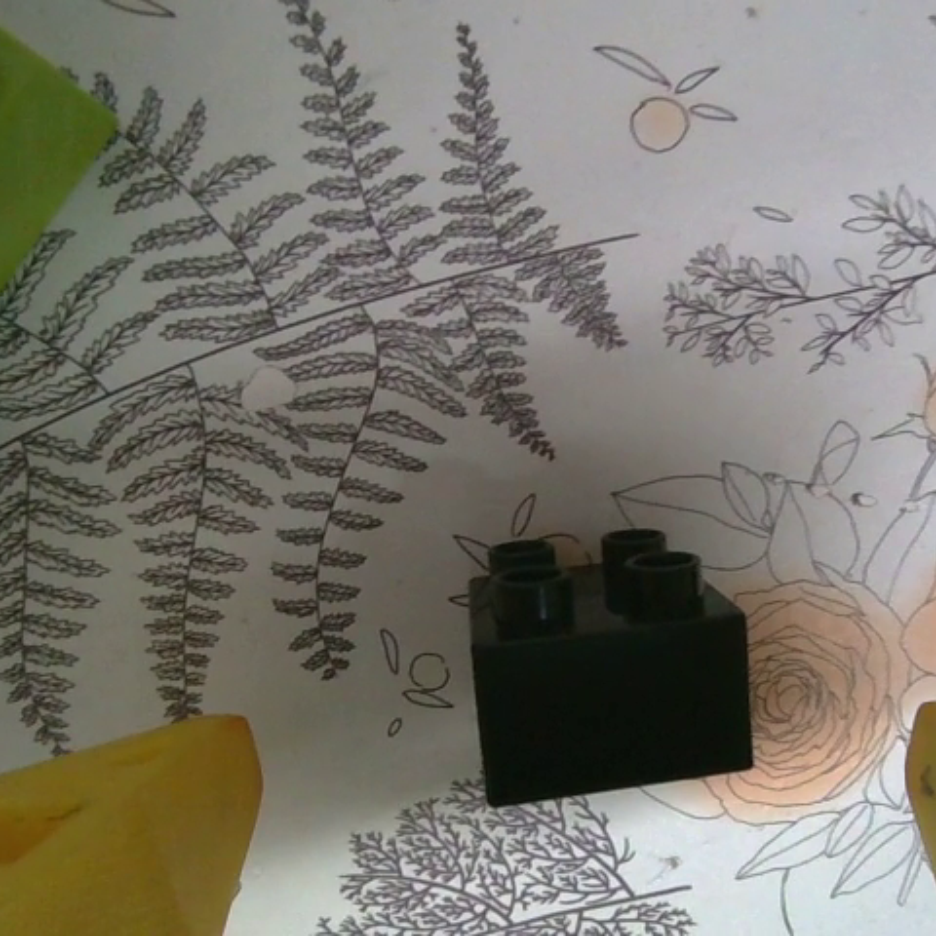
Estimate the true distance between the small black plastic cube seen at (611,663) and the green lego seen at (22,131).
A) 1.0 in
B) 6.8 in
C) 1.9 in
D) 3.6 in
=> D
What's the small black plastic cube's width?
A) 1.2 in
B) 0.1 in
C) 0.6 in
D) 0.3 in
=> A
